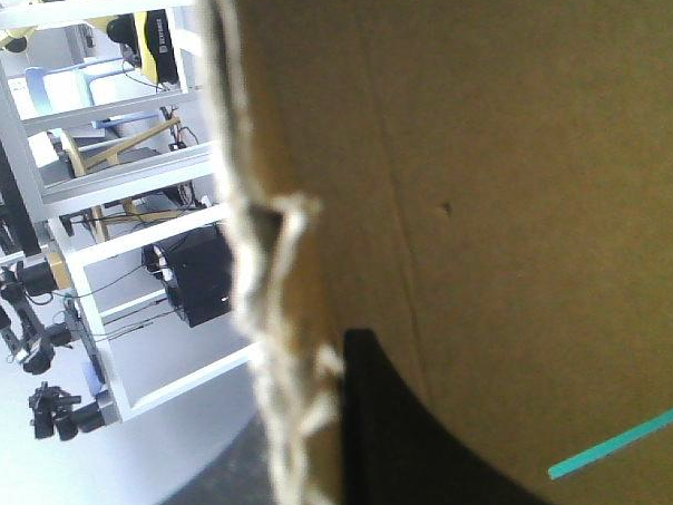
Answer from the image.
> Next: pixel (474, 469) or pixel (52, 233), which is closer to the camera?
It's pixel (474, 469).
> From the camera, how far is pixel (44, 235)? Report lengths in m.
About 1.95 meters.
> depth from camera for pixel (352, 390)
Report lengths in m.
That's 0.09 meters.
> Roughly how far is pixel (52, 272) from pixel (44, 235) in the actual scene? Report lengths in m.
Straight line: 0.16 meters.
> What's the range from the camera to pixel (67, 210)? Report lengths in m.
Around 1.92 meters.
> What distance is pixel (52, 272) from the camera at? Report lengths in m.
Estimated at 1.88 meters.
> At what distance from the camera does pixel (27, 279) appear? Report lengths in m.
Depth: 1.84 meters.
